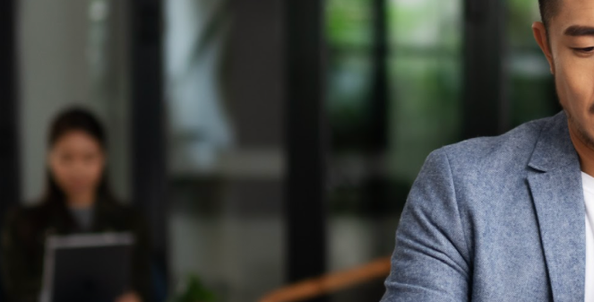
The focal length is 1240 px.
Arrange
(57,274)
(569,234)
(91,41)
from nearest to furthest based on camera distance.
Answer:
(569,234)
(57,274)
(91,41)

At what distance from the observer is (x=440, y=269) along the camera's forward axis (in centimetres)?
180

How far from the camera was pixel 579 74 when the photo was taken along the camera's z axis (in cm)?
174

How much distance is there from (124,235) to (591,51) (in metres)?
3.57

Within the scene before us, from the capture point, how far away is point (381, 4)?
16.8 feet

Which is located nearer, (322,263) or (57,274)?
(57,274)

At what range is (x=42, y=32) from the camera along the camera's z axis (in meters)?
6.49

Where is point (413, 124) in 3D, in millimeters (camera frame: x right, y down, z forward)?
(477, -110, 5053)

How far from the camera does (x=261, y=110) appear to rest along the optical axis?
18.4 ft

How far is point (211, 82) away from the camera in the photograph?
5780mm

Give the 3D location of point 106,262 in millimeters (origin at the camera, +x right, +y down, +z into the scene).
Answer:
(-689, 401, 4468)

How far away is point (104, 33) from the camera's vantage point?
6.23m

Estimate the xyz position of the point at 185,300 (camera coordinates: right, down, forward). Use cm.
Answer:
(-35, 48, 395)

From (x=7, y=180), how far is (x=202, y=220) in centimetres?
128

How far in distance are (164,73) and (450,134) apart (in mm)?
1634

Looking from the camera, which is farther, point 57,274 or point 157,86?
point 157,86

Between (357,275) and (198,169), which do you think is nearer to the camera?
(357,275)

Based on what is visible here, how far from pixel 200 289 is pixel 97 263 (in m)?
0.64

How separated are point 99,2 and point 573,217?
4.72 metres

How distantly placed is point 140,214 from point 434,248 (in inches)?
136

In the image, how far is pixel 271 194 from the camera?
5526 millimetres

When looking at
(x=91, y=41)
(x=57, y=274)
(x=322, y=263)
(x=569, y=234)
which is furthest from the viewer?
(x=91, y=41)

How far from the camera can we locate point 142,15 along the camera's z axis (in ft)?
19.4
